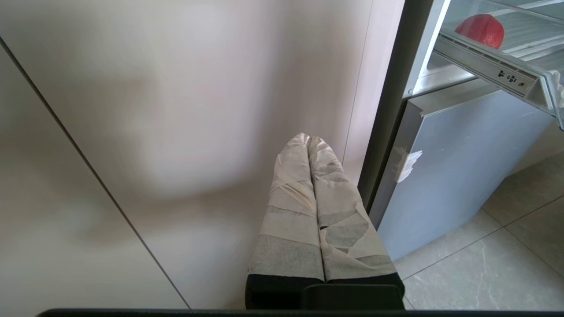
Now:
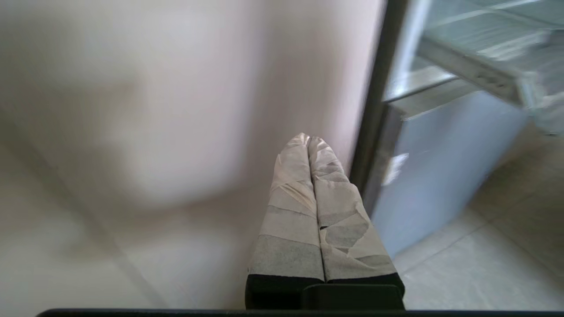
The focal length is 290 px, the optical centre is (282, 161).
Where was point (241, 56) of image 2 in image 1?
[262, 48]
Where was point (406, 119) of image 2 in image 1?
[424, 116]
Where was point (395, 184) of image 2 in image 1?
[407, 182]
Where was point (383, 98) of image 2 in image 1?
[404, 94]
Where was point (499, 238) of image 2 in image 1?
[514, 244]
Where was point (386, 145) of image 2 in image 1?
[402, 142]
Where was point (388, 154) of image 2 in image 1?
[405, 151]
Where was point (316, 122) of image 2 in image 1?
[332, 116]
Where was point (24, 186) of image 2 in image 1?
[55, 166]
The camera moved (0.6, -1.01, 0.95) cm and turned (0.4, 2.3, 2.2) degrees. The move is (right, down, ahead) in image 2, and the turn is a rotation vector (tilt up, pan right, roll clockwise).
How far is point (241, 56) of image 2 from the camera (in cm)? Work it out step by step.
Same point in image 1: (262, 48)
Lens distortion: small
With the camera's turn undone = (262, 48) rotated by (-0.4, -2.3, -2.2) degrees = (246, 51)
Shift in x = 246 − 241 = 5 px, too small to triangulate
Depth by eye ≈ 38.3 cm
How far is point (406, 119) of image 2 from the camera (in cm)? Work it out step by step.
Same point in image 1: (424, 116)
Lens distortion: small
With the camera's turn undone = (424, 116) rotated by (-0.4, -2.3, -2.2) degrees = (408, 114)
Shift in y = 114 − 119 = -5 px, too small to triangulate
Depth by eye ≈ 54.3 cm
